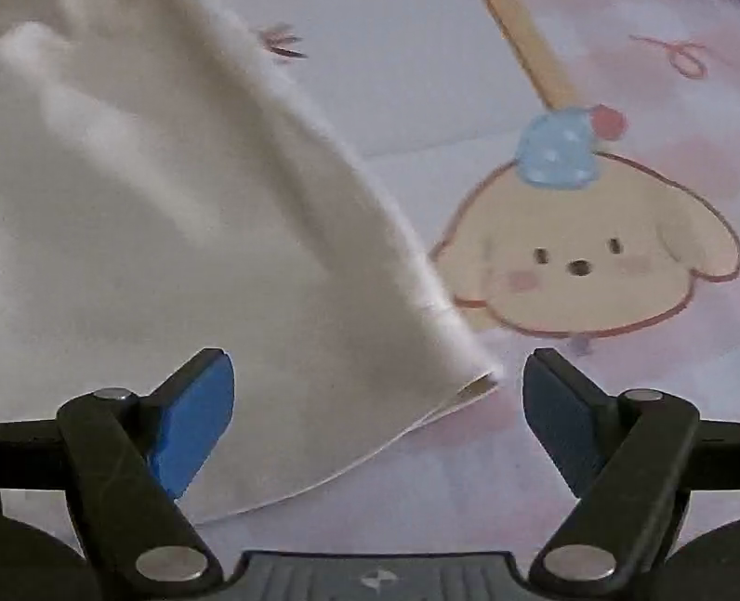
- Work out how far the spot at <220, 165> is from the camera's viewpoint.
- 22.1 centimetres
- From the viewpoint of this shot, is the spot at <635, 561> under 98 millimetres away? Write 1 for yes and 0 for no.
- 1
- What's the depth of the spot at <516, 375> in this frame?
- 19.0 centimetres
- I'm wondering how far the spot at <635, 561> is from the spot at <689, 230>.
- 17.5 centimetres
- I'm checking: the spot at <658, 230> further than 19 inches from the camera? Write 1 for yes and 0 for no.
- 0
